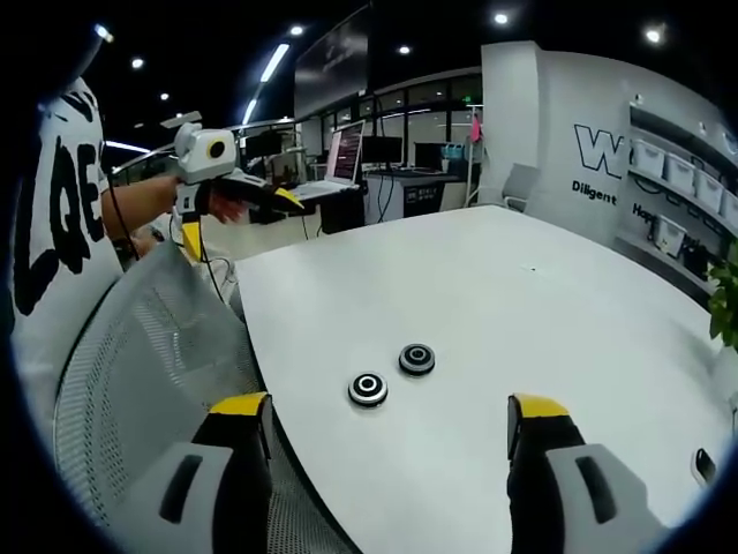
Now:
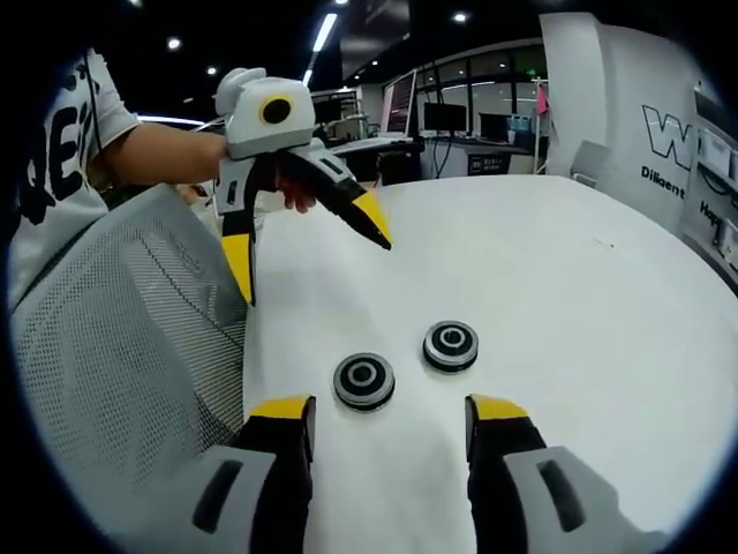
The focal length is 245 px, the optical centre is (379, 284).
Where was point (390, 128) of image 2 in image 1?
[337, 173]
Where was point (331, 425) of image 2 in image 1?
[353, 420]
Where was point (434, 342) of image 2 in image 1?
[406, 357]
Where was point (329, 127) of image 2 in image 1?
[268, 161]
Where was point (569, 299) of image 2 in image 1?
[495, 318]
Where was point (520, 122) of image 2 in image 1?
[454, 151]
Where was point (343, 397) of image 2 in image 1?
[359, 400]
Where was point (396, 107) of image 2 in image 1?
[343, 154]
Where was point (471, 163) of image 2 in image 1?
[406, 194]
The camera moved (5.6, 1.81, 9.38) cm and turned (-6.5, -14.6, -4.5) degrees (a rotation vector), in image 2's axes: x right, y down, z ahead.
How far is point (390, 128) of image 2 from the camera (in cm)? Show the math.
Same point in image 1: (337, 173)
Lens distortion: too large to triangulate
Depth by eye ≈ 73.6 cm
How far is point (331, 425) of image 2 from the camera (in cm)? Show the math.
Same point in image 1: (353, 420)
Lens distortion: too large to triangulate
Depth by eye ≈ 14.6 cm
